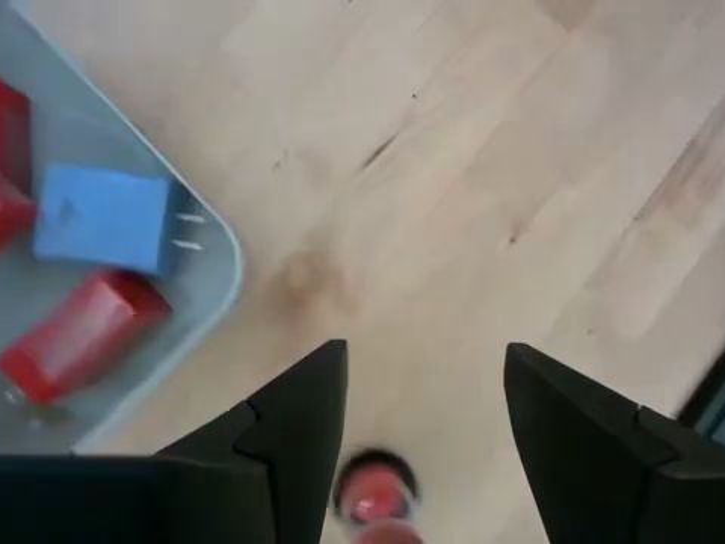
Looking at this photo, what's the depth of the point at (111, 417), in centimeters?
About 25.2 cm
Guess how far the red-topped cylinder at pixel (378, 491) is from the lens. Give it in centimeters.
About 25.1 cm
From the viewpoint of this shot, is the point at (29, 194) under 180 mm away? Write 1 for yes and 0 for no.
0
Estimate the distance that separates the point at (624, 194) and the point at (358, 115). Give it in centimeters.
About 15.8 cm
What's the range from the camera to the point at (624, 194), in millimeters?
About 276 mm
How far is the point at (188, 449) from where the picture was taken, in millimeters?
About 60 mm
